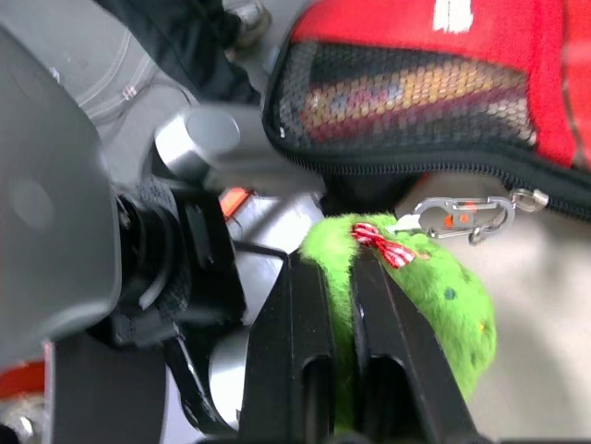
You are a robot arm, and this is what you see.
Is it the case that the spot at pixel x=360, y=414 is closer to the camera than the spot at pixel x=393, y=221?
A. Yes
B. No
A. Yes
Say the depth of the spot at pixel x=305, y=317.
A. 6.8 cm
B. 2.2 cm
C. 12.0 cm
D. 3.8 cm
A. 6.8 cm
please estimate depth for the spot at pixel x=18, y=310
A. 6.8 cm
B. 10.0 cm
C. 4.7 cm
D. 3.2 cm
B. 10.0 cm
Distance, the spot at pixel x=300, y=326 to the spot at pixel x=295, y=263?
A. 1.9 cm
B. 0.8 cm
A. 1.9 cm
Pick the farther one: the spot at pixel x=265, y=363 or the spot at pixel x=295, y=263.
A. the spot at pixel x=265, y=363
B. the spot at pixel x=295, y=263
B. the spot at pixel x=295, y=263
